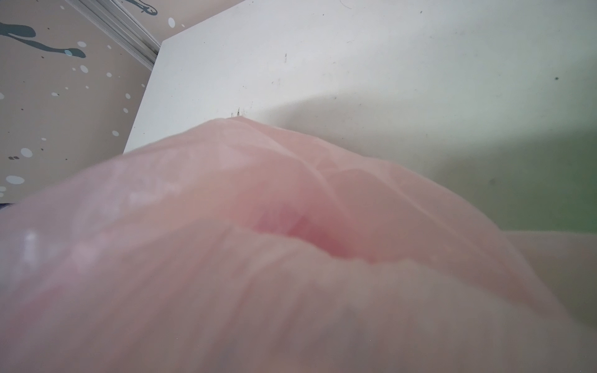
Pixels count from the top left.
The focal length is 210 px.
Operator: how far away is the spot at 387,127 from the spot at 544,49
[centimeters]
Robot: 11.7cm
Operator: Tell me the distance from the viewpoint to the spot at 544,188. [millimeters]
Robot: 131mm
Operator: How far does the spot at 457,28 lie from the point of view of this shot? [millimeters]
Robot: 185mm
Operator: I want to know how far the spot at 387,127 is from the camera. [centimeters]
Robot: 18.1cm
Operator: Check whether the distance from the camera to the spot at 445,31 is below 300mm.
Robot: yes
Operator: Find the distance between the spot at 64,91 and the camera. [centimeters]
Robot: 34.3cm
